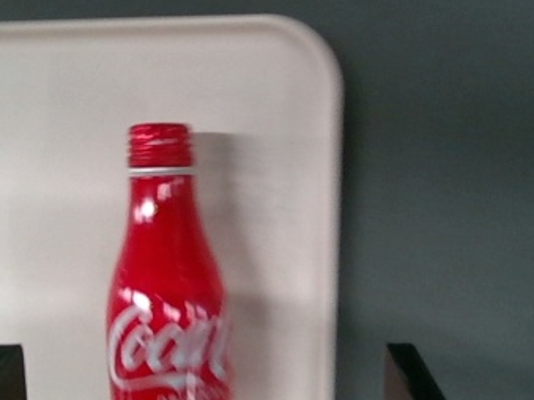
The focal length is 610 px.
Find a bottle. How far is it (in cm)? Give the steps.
Position in the image: (167, 318)
Opposite edges: (108, 327), (227, 322)
Apparent span = sqrt((227 - 108)**2 + (327 - 322)**2) = 119 px
Real span ~ 5.0 cm
Depth = focal length * real span / apparent span = 610 * 5.0 / 119 = 25.6 cm
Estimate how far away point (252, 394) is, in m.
0.288
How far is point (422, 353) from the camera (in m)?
0.273
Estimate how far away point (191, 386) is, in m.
0.246
